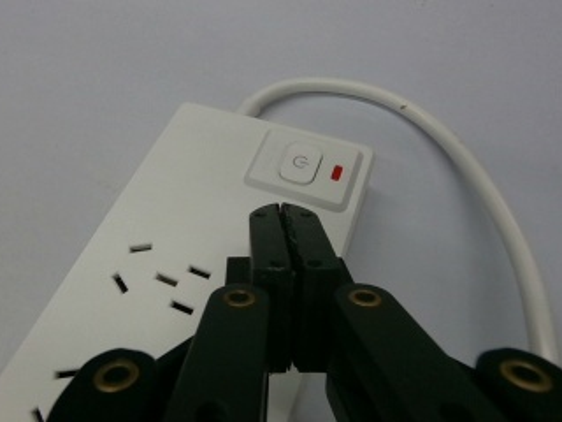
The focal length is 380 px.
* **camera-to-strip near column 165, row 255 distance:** 5.0 in.
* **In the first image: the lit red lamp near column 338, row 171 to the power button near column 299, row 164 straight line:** 0.6 in.
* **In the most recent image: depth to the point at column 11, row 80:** 8.2 in.
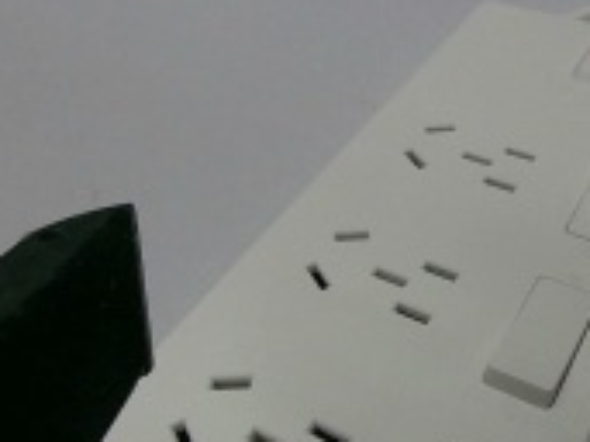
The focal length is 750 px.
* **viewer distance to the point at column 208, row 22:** 11.8 in.
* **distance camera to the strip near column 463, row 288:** 6.2 in.
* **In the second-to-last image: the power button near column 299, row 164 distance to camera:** 5.7 in.
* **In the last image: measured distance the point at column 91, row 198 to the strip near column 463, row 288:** 4.9 in.
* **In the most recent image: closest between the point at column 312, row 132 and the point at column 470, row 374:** The point at column 470, row 374.
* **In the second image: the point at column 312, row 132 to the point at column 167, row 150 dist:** 1.8 in.
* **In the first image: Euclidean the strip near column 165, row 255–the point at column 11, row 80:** 6.7 in.
